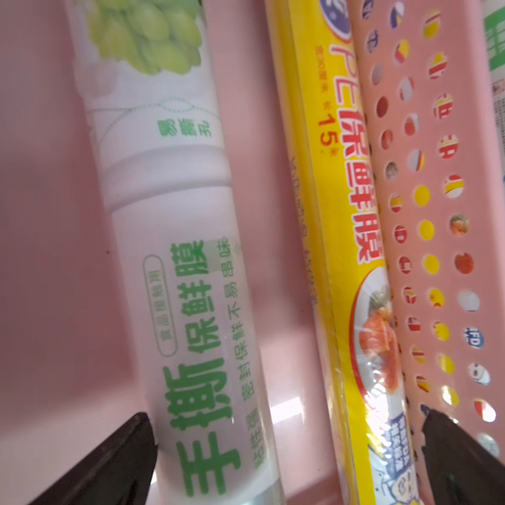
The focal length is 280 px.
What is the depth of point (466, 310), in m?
0.119
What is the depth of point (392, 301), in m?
0.149
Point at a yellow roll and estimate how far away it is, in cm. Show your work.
Pixel: (337, 175)
Opposite edges: (307, 258), (382, 246)
Size in pixels = √((382 − 307)² + (258 − 246)²) = 76 px
Real size ≈ 3.7 cm
Depth = focal length × real size ÷ size in pixels = 280 × 3.7 ÷ 76 = 13.6 cm
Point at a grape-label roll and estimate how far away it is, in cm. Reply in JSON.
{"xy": [171, 218], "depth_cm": 8.5}
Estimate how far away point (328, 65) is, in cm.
12.5
